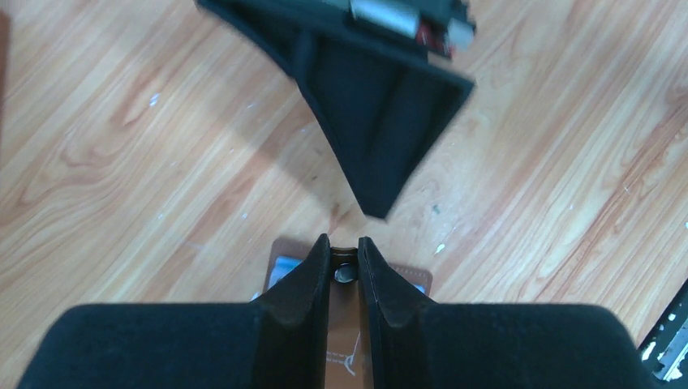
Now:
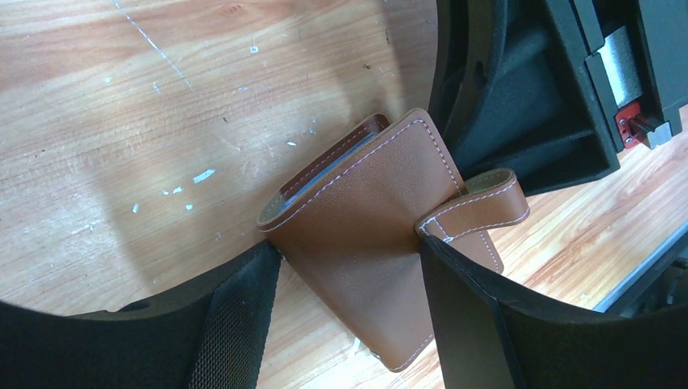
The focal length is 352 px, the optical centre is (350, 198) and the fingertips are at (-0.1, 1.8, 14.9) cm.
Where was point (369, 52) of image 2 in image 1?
[313, 164]
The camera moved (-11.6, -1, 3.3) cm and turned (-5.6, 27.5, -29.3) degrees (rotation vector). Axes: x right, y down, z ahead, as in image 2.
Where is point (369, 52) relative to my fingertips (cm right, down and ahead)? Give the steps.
Match in image 1: (313, 164)
Lens distortion: small
Corrected for the turn = (313, 164) rotated by (5.6, -27.5, 29.3) degrees = (161, 56)
Disparity in x = 161 - 369 = -208 px
Pixels from centre = 161 - 350 = -189 px
Depth = (focal length · move right - pixels from centre · move ahead) / disparity = (352 · (-11.6) - (-189) · 3.3) / (-208) = (-4083.2 - (-623.7)) / (-208) = -3459.5 / (-208) = 16.6 cm
Right of the camera = (x - centre x) · depth / focal length = (369 - 350) · 16.6 / 352 = 0.9 cm
Down from the camera = (y - centre y) · depth / focal length = (52 - 198) · 16.6 / 352 = -6.9 cm
Offset = (right, down, depth) - fingertips = (0.9, -6.9, 16.6) - (-0.1, 1.8, 14.9) = (1.0, -8.7, 1.7) cm
Between the fingers? no
